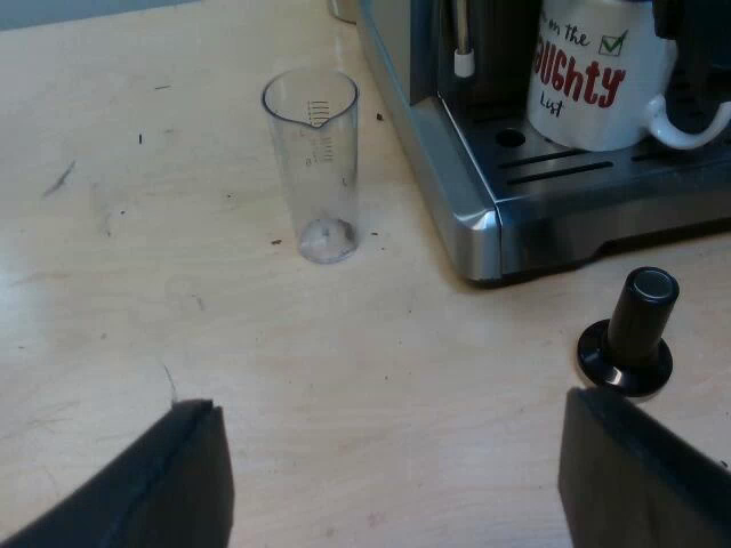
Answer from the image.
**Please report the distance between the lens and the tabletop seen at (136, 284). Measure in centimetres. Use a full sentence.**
The tabletop seen at (136, 284) sits 43.3 centimetres from the camera.

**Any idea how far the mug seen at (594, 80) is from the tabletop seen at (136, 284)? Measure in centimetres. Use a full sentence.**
The real-world distance between the mug seen at (594, 80) and the tabletop seen at (136, 284) is approximately 29.5 centimetres.

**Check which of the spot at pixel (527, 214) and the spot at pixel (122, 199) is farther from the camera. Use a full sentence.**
Of the pair the spot at pixel (527, 214) and the spot at pixel (122, 199), the one farther out is the spot at pixel (122, 199).

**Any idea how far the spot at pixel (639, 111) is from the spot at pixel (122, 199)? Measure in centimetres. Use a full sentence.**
The spot at pixel (122, 199) lies at a distance from the spot at pixel (639, 111) of about 34.0 centimetres.

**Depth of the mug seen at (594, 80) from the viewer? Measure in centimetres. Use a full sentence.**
In this image, the depth of the mug seen at (594, 80) is roughly 38.1 centimetres.

